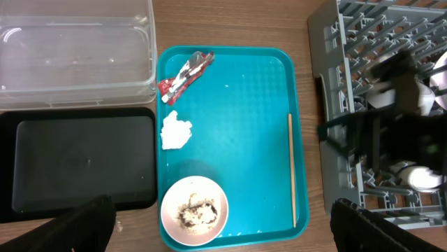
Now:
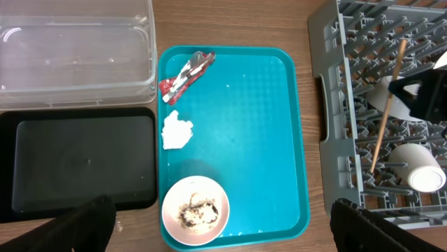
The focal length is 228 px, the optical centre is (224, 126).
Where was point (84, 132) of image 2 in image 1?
[84, 132]
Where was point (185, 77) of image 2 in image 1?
[184, 77]
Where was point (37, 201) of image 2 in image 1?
[37, 201]
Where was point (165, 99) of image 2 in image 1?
[164, 99]
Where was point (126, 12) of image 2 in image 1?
[126, 12]
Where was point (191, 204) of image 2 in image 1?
[190, 205]
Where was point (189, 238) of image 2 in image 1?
[188, 238]
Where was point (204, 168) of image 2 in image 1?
[203, 168]
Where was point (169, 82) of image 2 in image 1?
[168, 83]
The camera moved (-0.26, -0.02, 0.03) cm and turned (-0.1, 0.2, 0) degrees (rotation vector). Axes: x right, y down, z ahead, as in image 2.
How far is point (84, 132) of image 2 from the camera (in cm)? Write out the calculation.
Match in image 1: (84, 132)
Lens distortion: small
Without the rotation = (84, 132) rotated by (0.1, -0.2, 0) degrees = (83, 132)
Shift in x = 83 - 84 = -1 px, too small to triangulate
Depth ~ 43.8 cm
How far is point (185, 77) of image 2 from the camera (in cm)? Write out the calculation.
Match in image 1: (184, 77)
Lens distortion: small
Without the rotation = (184, 77) rotated by (0.1, -0.2, 0) degrees = (183, 77)
Shift in x = 183 - 185 = -2 px, too small to triangulate
Depth ~ 44.2 cm
